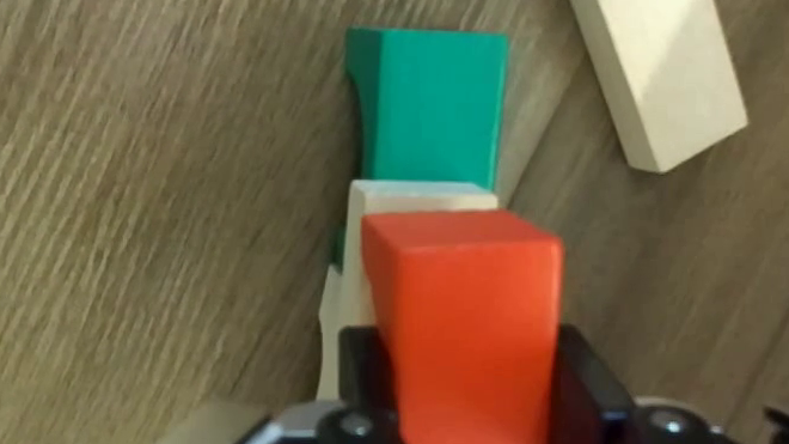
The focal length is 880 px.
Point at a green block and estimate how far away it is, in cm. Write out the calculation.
Location: (430, 73)
Opposite edges: (414, 180), (428, 30)
Apparent size = √((428 − 414)² + (180 − 30)²) = 151 px
True size ≈ 3.2 cm
Depth = focal length × true size ÷ apparent size = 880 × 3.2 ÷ 151 = 18.6 cm
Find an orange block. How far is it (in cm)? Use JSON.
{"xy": [462, 268], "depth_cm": 15.2}
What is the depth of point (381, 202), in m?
0.189
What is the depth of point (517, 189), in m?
0.236
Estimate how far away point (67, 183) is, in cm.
20.9
